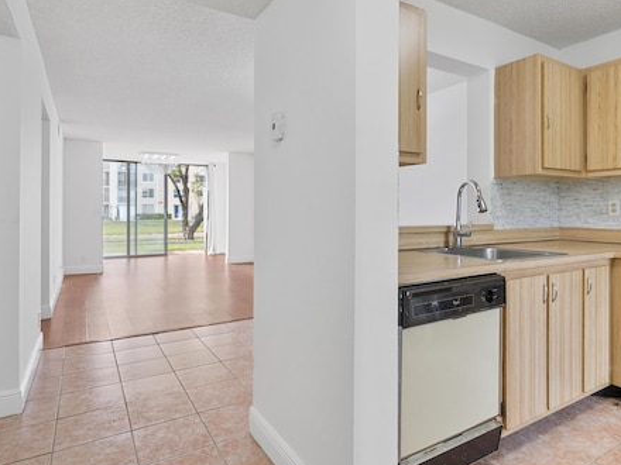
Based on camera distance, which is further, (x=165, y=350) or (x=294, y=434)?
(x=165, y=350)

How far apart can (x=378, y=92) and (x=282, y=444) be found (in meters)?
1.51

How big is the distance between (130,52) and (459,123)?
2.70 metres

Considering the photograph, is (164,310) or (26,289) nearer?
(26,289)

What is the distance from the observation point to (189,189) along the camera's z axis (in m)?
10.6

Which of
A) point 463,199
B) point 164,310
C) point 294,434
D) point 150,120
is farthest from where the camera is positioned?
point 150,120

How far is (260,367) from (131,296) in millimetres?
3876

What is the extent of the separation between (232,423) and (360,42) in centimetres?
197

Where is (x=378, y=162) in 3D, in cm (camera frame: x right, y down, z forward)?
(24, -24, 136)

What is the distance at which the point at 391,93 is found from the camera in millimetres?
1369

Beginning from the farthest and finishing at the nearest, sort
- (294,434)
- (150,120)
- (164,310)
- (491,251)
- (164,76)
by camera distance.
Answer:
1. (150,120)
2. (164,310)
3. (164,76)
4. (491,251)
5. (294,434)

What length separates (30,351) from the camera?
9.36ft

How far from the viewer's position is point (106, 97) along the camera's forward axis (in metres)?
4.47

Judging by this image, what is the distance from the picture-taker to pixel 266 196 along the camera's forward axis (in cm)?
195

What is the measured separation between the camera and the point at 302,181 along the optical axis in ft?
5.30

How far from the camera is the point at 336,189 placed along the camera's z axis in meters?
1.40

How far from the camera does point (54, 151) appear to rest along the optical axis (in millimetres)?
4634

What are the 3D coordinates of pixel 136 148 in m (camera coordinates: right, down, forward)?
(-3.39, -1.65, 7.88)

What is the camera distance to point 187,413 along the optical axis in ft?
7.62

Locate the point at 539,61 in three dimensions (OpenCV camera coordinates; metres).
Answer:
(1.50, -1.12, 2.54)

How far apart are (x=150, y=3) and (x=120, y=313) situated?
326 cm

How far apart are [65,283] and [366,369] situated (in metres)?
6.19

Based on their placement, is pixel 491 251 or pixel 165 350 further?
pixel 165 350
